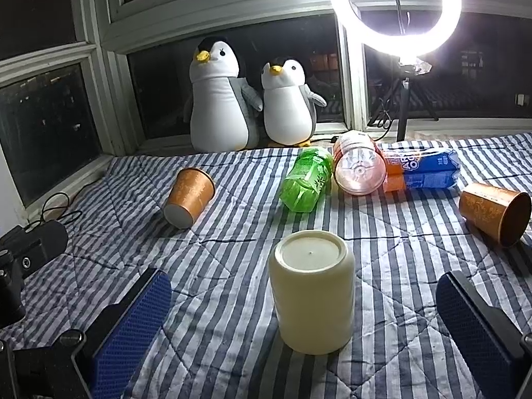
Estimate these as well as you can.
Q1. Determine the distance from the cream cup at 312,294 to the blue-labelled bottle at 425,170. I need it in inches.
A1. 12.7 inches.

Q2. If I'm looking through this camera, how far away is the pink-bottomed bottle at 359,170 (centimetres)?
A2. 50.6 centimetres.

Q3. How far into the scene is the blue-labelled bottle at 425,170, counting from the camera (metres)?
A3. 0.480 metres.

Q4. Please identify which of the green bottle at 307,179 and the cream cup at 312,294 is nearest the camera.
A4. The cream cup.

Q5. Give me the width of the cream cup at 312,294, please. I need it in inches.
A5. 2.7 inches.

